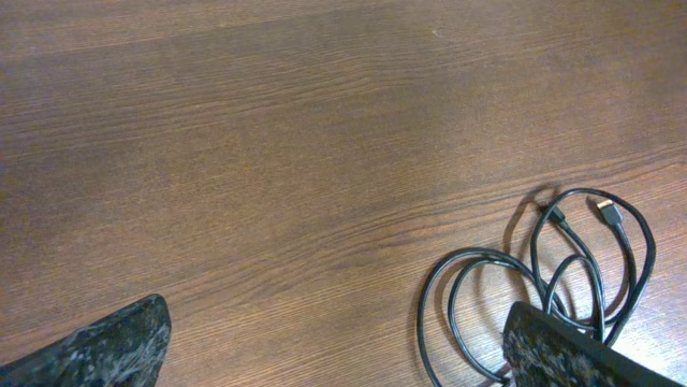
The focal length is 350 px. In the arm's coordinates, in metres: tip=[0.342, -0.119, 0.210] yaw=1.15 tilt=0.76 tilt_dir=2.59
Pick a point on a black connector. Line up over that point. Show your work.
Black connector: pixel (607, 208)
Spot straight below the gripper: (311, 305)
Offset right in the image ≈ 0.309 m
Offset up in the image ≈ 0.100 m
Image right, in the arm's axes = (cos(yaw), sin(yaw)) = (cos(1.15), sin(1.15)) = (0.408, 0.913)
Image up, in the arm's axes = (-sin(yaw), cos(yaw)) = (-0.913, 0.408)
Move = offset right · image right + offset up · image up = 0.309 · (0.408, 0.913) + 0.100 · (-0.913, 0.408) = (0.035, 0.323) m
New position = tip + move = (0.342, -0.119) + (0.035, 0.323) = (0.377, 0.204) m
Length of the move = √(0.035² + 0.323²) = 0.325 m
Lined up before moving (within 0.02 m)? 0.325 ≥ 0.02, so no
